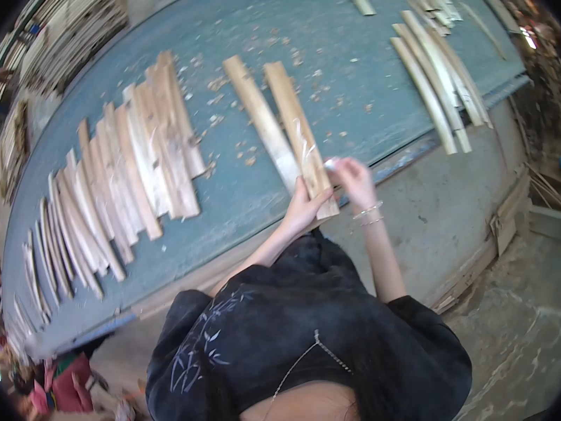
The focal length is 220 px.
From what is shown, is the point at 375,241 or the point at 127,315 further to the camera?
the point at 127,315

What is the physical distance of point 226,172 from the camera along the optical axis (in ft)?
1.686

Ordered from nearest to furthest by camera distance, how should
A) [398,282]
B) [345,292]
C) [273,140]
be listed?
[345,292], [398,282], [273,140]

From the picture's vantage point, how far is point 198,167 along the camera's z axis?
1.642 ft

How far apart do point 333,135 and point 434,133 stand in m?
0.360

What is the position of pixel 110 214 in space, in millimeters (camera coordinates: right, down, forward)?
(-515, 11, 505)

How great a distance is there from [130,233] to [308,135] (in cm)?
54.7

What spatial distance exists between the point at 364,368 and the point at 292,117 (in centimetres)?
43.9

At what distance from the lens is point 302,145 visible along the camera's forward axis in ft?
1.339

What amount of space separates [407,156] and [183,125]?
625 mm

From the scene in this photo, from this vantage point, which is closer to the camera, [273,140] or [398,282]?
[398,282]

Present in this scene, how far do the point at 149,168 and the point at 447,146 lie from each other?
2.733 feet

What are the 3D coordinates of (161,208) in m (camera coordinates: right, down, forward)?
(-0.315, -0.006, 0.510)

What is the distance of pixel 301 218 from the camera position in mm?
348

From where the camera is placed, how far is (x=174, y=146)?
0.476 metres

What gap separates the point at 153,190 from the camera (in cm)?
49.9

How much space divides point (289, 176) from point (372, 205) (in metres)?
0.208

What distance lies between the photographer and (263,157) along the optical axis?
510mm

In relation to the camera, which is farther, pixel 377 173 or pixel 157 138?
pixel 377 173

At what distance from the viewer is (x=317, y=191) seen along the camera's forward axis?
1.266ft

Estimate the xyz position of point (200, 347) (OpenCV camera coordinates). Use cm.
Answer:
(-7.8, 13.2, 16.7)

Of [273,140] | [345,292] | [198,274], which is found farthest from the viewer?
[198,274]

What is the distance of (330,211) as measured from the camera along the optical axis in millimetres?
378
